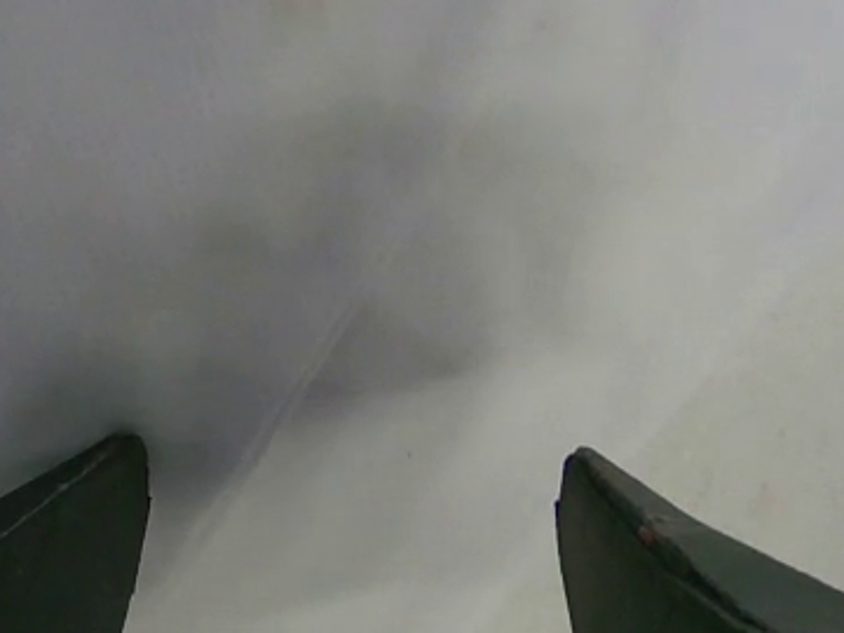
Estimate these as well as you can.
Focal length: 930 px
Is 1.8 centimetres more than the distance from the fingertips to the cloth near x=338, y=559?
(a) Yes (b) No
b
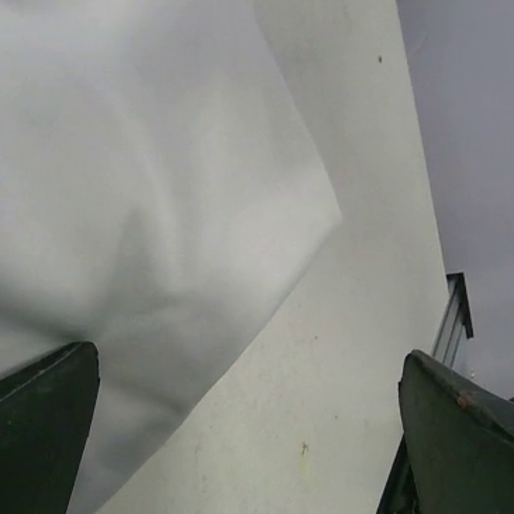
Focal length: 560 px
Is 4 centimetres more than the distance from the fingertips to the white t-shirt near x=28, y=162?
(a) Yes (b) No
b
